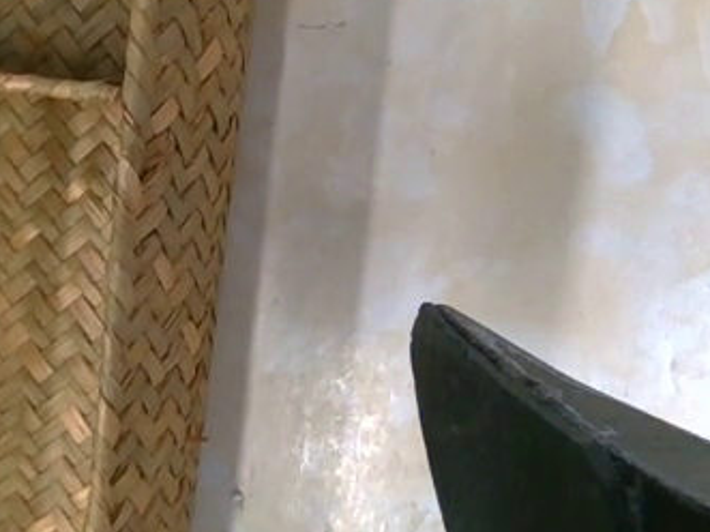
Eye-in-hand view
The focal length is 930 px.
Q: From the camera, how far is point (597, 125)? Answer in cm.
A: I'd say 22.8 cm.
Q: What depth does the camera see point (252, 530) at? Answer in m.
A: It's 0.257 m away.
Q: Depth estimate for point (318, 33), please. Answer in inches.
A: Its depth is about 9.4 in.
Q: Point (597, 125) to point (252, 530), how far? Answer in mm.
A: Roughly 138 mm.
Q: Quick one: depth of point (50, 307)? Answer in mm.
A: Around 261 mm.
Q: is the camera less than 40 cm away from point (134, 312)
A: Yes
